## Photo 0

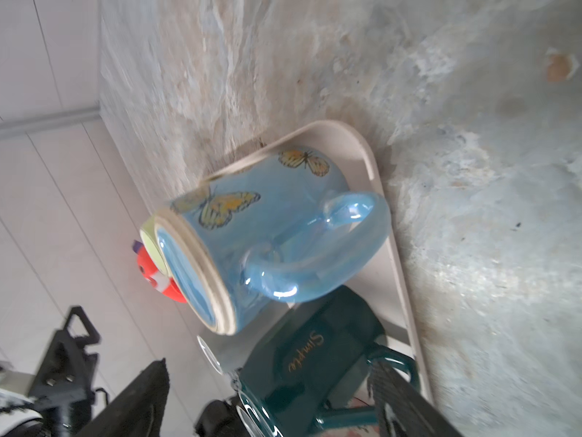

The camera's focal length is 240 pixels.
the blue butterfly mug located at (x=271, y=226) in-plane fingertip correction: Right 0.4 cm, then up 3.1 cm.
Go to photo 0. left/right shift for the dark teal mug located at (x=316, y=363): Right 3.9 cm.
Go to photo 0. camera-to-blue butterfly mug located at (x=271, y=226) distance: 13.3 cm.
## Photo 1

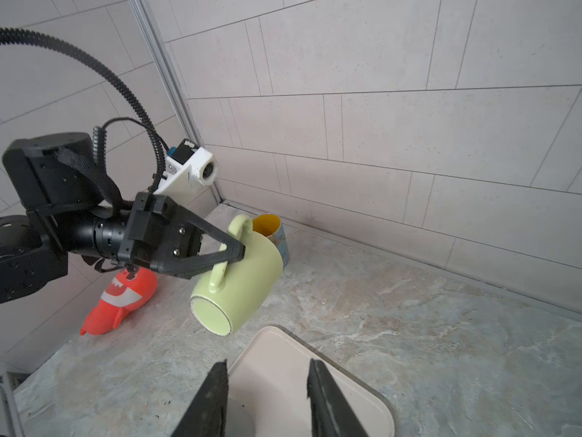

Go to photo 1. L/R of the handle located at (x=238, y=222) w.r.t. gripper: Left.
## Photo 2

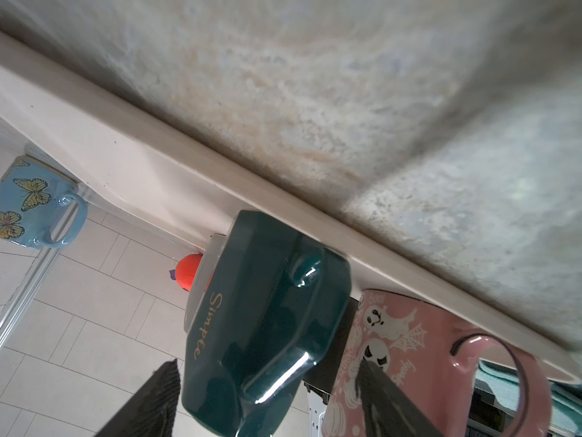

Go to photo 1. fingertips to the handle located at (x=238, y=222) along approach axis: 18.3 cm.
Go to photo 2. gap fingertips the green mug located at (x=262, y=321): 3.1 cm.
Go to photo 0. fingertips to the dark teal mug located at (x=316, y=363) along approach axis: 6.2 cm.
